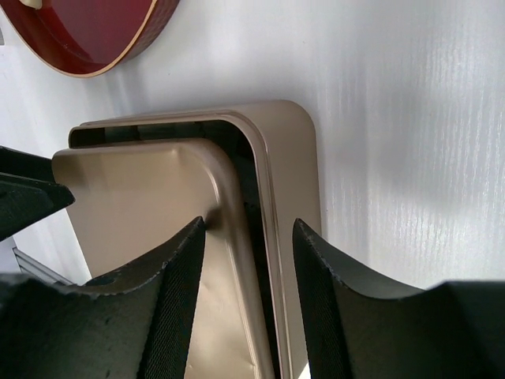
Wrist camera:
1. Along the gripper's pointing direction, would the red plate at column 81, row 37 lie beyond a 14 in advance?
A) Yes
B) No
B
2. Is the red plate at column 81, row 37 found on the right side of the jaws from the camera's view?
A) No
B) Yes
A
